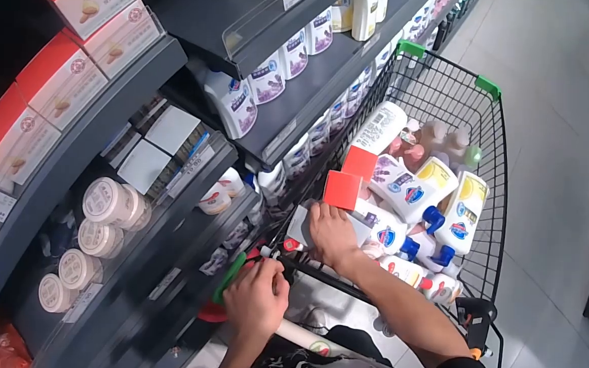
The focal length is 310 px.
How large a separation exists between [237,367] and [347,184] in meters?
0.394

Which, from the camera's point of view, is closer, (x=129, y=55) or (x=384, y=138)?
(x=129, y=55)

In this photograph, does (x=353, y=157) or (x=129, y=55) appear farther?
(x=353, y=157)

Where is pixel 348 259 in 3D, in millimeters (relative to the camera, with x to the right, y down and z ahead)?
(87, 117, 478)

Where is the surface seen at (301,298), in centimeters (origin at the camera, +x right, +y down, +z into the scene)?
(4.0, 50.9, 133.0)

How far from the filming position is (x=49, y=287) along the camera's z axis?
37.3 centimetres

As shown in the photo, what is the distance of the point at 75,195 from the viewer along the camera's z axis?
417 millimetres

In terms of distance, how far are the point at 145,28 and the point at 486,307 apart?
0.670 m

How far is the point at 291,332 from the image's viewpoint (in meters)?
0.411

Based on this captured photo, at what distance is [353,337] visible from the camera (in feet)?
1.825

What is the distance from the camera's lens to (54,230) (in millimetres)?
400

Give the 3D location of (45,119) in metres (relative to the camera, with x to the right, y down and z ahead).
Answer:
(-0.219, -0.063, 0.208)

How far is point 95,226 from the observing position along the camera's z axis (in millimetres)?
412

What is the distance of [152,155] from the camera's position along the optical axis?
1.387 feet

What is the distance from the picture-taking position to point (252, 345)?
37.7 centimetres

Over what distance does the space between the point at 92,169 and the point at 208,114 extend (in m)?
0.356

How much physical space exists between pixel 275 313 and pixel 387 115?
56.4 cm

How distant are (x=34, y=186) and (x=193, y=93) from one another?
57.3cm

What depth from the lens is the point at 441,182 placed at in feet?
2.284

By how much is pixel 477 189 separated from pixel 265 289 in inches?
23.14
